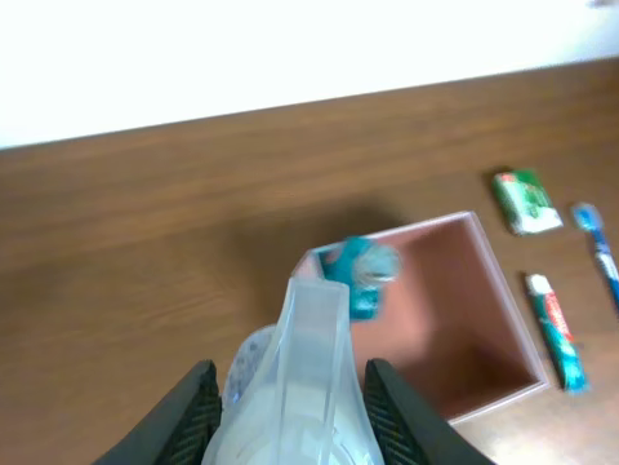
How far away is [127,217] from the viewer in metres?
0.488

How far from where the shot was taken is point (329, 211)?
54.4 centimetres

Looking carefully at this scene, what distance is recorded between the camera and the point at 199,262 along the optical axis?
487mm

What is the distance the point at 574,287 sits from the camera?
1.902 feet

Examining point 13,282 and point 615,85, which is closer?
point 13,282

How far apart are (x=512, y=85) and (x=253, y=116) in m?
0.438

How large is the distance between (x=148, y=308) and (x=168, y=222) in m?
0.103

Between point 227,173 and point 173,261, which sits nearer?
point 173,261

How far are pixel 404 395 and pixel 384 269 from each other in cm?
26.5

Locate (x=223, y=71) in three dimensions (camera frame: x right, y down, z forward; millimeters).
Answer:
(-102, -190, 493)

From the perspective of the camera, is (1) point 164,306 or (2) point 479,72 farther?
(2) point 479,72

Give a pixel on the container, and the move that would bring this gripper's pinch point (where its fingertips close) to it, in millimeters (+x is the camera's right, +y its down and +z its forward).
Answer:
[470, 322], offset (199, 75, 420)

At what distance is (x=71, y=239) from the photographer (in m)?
0.466

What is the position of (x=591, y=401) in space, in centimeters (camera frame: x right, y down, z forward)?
(35.0, 20.9, 52.6)

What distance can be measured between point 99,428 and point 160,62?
384 millimetres

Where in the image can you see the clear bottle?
[295,386]

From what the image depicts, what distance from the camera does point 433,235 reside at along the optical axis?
1.736 ft

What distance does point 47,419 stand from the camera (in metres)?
0.400

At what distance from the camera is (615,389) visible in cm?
53.9

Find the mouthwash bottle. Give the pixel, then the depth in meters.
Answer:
(353, 274), 0.356 meters
